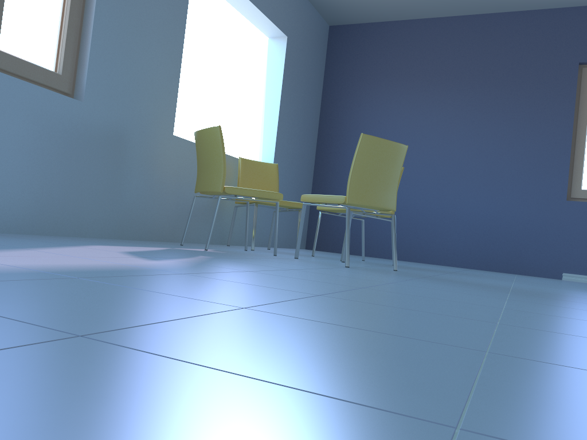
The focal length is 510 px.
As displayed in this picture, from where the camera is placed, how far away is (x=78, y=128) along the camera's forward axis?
8.74 feet

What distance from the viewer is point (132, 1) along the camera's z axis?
2934 millimetres

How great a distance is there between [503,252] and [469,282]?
2.52 m

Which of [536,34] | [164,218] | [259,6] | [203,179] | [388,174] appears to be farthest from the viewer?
[536,34]

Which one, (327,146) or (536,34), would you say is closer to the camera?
(536,34)

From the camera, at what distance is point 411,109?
17.1ft

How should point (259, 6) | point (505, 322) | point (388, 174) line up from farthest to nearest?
1. point (259, 6)
2. point (388, 174)
3. point (505, 322)

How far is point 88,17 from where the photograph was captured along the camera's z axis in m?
2.71

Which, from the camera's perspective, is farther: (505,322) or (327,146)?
(327,146)

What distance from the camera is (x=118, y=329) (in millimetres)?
598

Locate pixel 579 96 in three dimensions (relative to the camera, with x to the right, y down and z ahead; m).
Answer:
(2.61, -1.13, 4.65)

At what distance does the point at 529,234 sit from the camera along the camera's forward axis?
468cm

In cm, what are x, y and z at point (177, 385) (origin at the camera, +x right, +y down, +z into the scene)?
(-9, 13, 41)

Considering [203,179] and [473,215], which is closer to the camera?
[203,179]

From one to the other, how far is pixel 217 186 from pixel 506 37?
356 cm

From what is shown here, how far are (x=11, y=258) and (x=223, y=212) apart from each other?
108 inches

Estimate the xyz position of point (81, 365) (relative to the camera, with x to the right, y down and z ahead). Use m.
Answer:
(-0.18, 0.13, 0.44)

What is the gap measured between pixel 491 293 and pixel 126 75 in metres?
2.29

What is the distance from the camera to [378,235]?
17.2 ft

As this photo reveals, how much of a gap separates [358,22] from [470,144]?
5.95ft

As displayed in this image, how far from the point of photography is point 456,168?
4.99 m

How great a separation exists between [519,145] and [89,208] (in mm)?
3846

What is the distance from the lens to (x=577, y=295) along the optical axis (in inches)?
92.7
